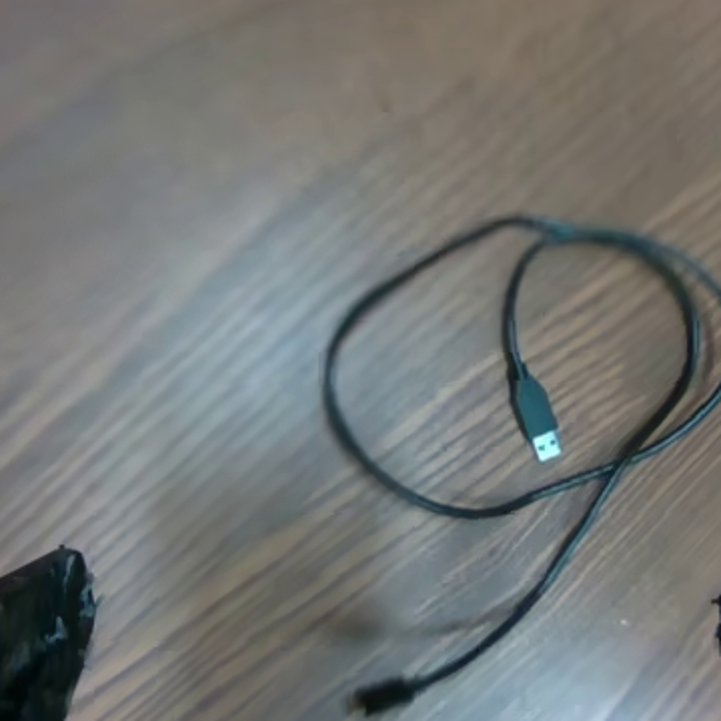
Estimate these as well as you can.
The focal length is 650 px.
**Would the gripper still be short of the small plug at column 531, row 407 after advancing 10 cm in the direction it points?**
yes

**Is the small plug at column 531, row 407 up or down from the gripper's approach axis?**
It's down.

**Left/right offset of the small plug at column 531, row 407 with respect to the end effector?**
That's 5.6 cm to the right.

